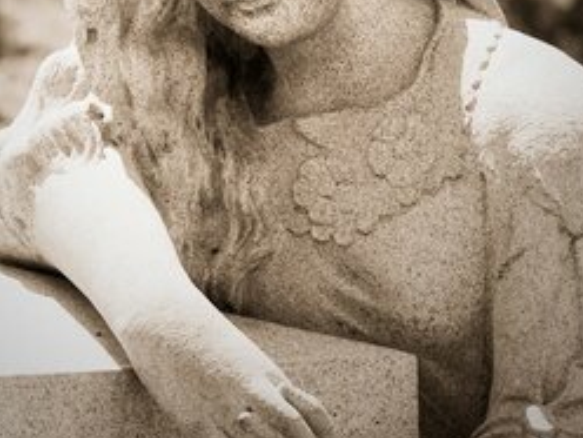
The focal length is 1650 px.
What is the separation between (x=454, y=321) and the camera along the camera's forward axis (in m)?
2.90

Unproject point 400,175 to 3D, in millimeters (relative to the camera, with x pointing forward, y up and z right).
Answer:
(2882, 76, 191)

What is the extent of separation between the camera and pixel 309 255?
2.97m

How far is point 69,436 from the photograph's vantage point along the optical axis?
8.36 feet

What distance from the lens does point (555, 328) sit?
2696 mm

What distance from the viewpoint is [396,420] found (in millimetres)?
2836

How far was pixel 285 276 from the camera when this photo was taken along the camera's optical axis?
2.99 meters

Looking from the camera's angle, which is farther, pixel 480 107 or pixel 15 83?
pixel 15 83

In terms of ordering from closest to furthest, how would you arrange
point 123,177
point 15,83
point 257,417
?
point 257,417
point 123,177
point 15,83

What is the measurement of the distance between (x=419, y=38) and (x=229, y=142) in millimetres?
397

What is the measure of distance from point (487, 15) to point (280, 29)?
0.48 metres

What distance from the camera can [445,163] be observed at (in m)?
2.87

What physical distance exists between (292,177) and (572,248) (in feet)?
1.77

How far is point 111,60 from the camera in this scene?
291cm

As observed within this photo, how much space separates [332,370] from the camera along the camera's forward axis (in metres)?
2.76

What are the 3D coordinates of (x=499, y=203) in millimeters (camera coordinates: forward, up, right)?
(2799, 26, 352)

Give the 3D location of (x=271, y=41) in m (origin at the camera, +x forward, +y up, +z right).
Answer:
(2.79, 0.30, -0.03)

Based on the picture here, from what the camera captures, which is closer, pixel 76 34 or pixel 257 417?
pixel 257 417

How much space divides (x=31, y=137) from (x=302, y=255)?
53cm

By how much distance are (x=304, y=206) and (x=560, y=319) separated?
1.70 feet

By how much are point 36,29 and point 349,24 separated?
6.06 m

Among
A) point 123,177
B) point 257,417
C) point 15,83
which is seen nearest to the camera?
point 257,417

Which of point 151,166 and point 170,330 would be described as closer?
point 170,330
